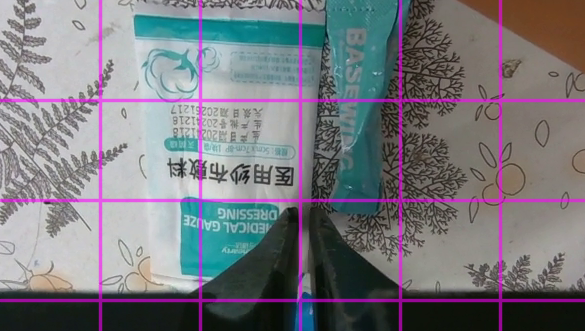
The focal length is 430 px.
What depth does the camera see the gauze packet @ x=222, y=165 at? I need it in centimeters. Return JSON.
{"estimate_cm": 15}
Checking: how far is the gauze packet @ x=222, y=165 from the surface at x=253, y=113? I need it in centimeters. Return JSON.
{"estimate_cm": 2}
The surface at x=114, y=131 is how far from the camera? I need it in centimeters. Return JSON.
{"estimate_cm": 15}
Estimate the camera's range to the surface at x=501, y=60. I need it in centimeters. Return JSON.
{"estimate_cm": 13}
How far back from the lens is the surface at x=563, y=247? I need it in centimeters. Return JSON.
{"estimate_cm": 15}
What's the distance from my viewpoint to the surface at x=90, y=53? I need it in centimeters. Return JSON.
{"estimate_cm": 14}
